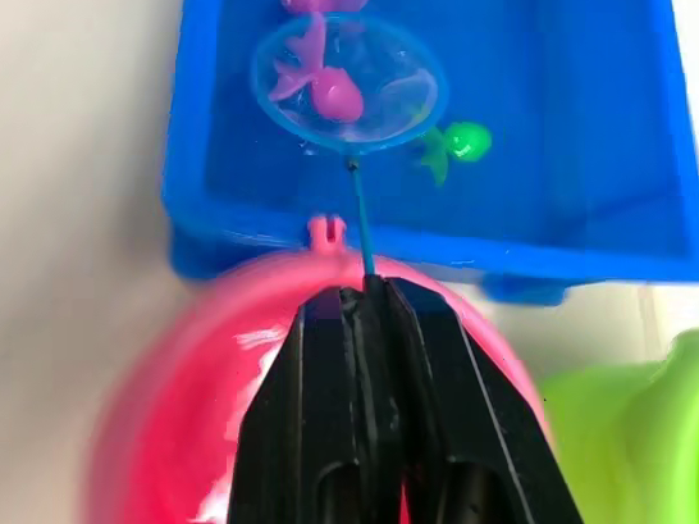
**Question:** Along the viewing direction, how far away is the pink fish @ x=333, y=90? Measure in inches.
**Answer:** 7.2 inches

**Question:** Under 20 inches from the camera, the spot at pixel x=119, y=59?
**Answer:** Yes

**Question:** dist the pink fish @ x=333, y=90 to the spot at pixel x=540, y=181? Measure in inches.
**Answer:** 4.6 inches

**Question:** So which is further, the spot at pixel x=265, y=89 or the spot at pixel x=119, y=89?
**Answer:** The spot at pixel x=119, y=89

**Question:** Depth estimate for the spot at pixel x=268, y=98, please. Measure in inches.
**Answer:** 6.9 inches

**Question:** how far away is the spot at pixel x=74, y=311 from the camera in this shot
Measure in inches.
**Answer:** 7.4 inches

